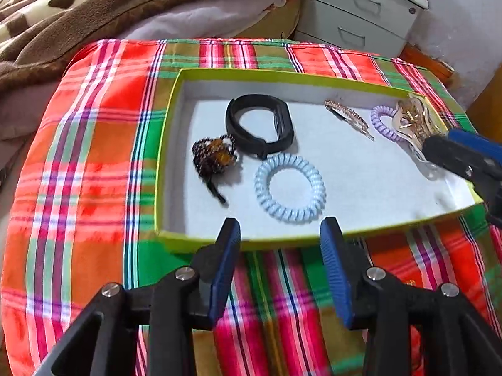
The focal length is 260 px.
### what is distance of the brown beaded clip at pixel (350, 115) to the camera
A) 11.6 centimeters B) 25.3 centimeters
B)

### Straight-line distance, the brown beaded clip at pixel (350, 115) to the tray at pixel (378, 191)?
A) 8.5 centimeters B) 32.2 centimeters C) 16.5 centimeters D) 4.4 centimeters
A)

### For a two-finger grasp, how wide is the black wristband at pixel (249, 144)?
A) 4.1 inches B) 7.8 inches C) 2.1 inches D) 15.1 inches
C)

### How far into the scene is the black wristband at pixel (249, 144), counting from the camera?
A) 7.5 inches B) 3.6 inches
A)

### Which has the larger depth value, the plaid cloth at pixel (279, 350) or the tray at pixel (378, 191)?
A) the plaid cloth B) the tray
B)

